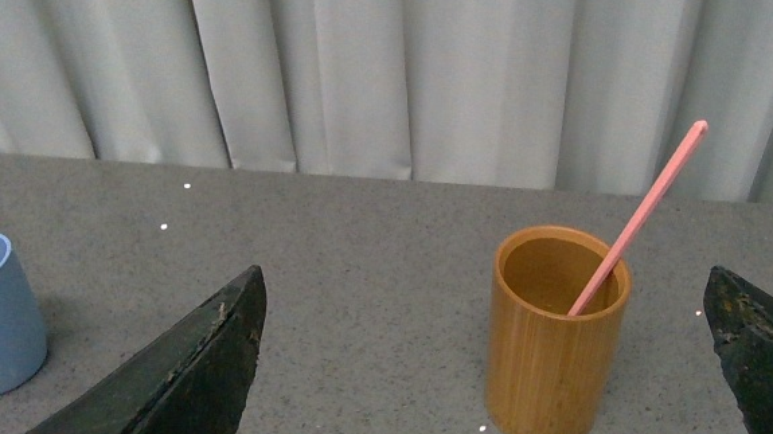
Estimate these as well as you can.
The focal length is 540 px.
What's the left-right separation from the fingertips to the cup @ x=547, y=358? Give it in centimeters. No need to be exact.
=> My estimate is 6cm to the right.
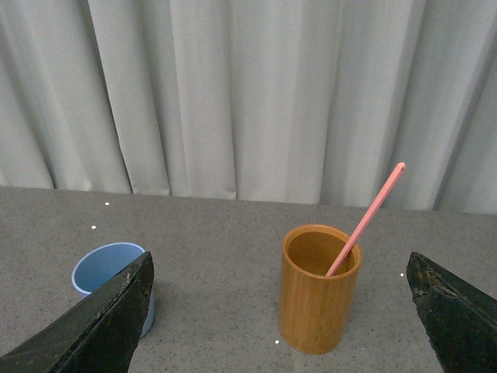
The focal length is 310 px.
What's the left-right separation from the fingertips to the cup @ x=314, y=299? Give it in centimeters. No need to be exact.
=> My estimate is 6cm to the right.
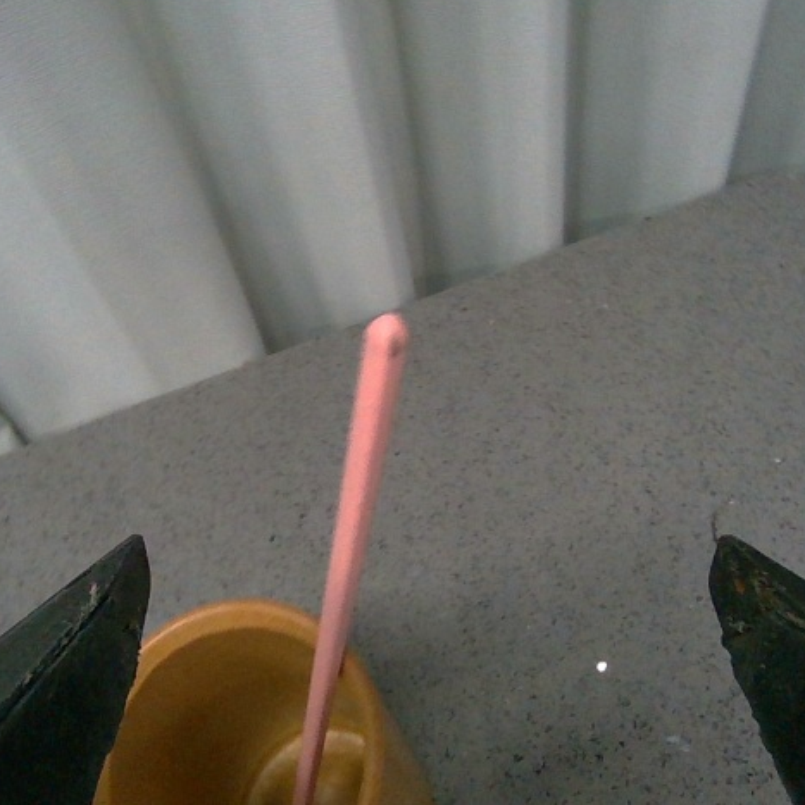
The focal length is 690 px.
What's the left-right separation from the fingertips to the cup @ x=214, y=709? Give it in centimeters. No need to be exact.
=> My estimate is 5cm to the left.
